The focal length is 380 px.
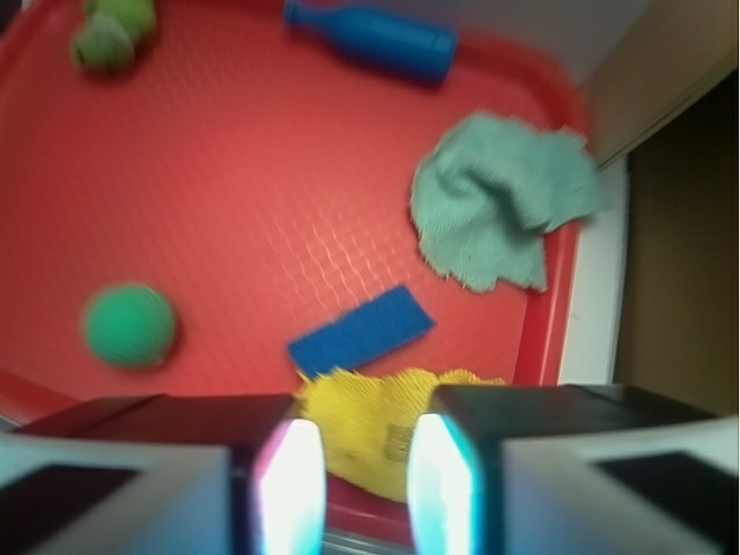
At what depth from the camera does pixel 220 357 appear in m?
0.203

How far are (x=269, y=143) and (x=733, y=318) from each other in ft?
0.822

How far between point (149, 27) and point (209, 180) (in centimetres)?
11.4

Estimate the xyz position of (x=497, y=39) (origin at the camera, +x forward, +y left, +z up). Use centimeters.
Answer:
(23.7, -9.5, 15.8)

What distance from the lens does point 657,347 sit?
0.634ft

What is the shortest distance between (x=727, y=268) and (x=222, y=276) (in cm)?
24.9

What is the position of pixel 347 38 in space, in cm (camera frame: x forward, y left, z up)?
(22.7, 0.3, 15.0)

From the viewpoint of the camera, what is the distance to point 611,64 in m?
0.215

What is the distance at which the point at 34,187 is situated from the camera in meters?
0.216

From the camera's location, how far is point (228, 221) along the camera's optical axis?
0.217m

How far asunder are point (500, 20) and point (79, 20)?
0.285 metres

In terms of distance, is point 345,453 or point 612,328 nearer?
point 345,453

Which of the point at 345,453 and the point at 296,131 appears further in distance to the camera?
the point at 296,131

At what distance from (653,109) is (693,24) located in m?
0.041

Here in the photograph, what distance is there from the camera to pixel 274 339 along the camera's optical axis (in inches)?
8.09

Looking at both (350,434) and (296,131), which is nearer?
(350,434)

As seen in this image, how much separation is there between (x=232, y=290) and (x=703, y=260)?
0.792 ft

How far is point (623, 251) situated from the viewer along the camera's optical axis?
231 mm

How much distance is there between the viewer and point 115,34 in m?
0.211

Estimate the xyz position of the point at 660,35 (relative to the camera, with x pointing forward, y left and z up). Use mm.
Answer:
(168, -155, 124)

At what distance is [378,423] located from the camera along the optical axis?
16.6cm
